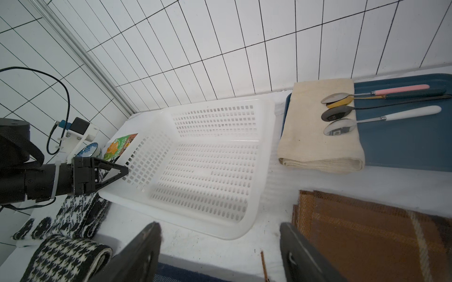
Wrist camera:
In the gripper's forward direction, the gap from the tips to the white basket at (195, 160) measures 316 millimeters.
In the left-right direction, the white basket is displaced from the claw by 78 millimeters to the left.
